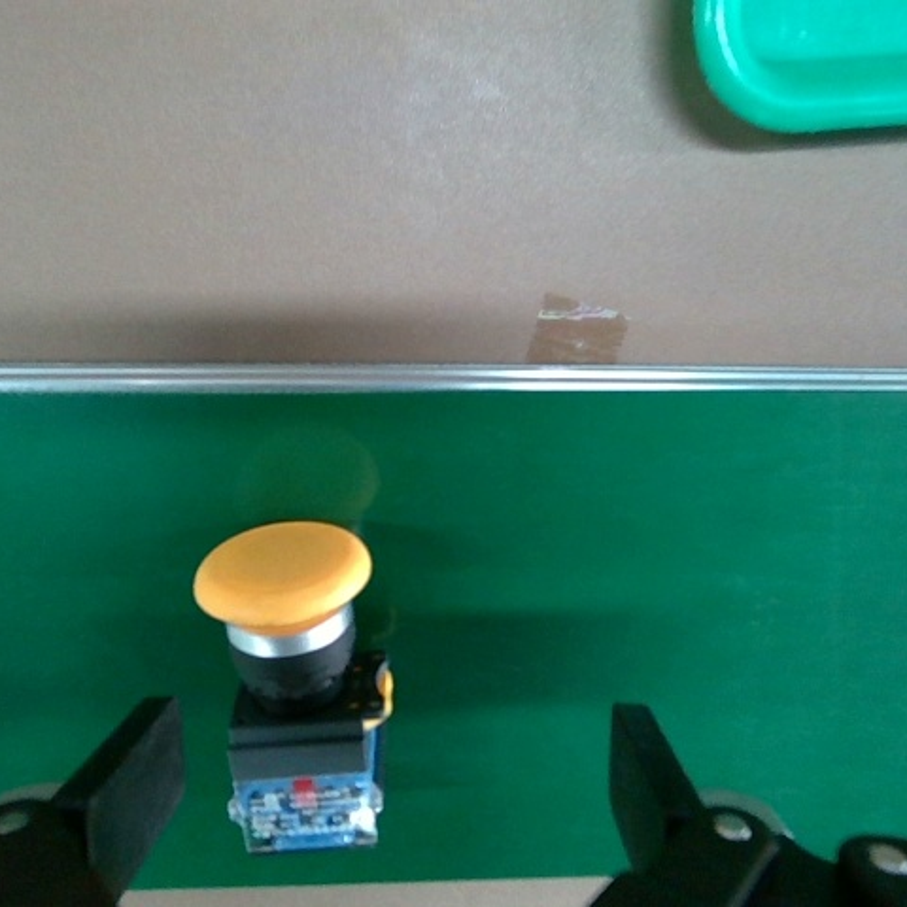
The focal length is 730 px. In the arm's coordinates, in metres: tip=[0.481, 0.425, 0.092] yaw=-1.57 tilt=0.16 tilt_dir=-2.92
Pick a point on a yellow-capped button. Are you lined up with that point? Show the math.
Yellow-capped button: pixel (280, 577)
Going straight down, the gripper lands at: (404, 654)
Error right in the picture ~ -0.026 m
Error up in the picture ~ 0.033 m
Picture right, in the arm's axes = (cos(yaw), sin(yaw)) = (cos(-1.57), sin(-1.57)) = (0.001, -1.000)
Picture up, in the arm's axes = (-sin(yaw), cos(yaw)) = (1.000, 0.001)
Move = error right * picture right + error up * picture up = -0.026 * (0.001, -1.000) + 0.033 * (1.000, 0.001) = (0.033, 0.026) m
Goal = tip + move = (0.481, 0.425) + (0.033, 0.026) = (0.514, 0.451) m
Length of the move = sqrt(0.033**2 + 0.026**2) = 0.042 m
Lined up (within 0.02 m)? 0.042 >= 0.02, so no
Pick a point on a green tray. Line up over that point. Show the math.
Green tray: pixel (792, 65)
Going straight down, the gripper lands at: (404, 654)
Error right in the picture ~ 0.115 m
Error up in the picture ~ 0.153 m
Picture right, in the arm's axes = (cos(yaw), sin(yaw)) = (cos(-1.57), sin(-1.57)) = (0.001, -1.000)
Picture up, in the arm's axes = (-sin(yaw), cos(yaw)) = (1.000, 0.001)
Move = error right * picture right + error up * picture up = 0.115 * (0.001, -1.000) + 0.153 * (1.000, 0.001) = (0.153, -0.115) m
Goal = tip + move = (0.481, 0.425) + (0.153, -0.115) = (0.634, 0.310) m
Length of the move = sqrt(0.153**2 + (-0.115)**2) = 0.191 m
Lined up to begin with (within 0.02 m)? 0.191 >= 0.02, so no
